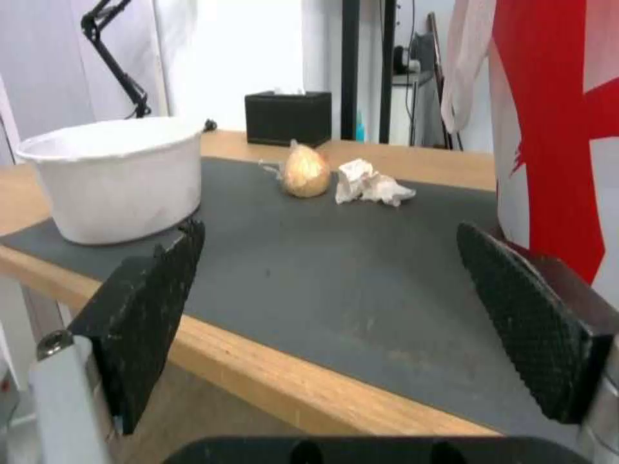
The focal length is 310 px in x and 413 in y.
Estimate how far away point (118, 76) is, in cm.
91.4
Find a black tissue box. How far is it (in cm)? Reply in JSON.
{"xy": [278, 120], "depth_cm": 79.9}
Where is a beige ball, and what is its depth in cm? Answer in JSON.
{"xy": [306, 178], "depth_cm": 49.7}
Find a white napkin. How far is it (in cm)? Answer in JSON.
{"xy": [362, 182], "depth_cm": 47.7}
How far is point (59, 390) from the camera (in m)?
0.060
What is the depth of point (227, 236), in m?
0.417
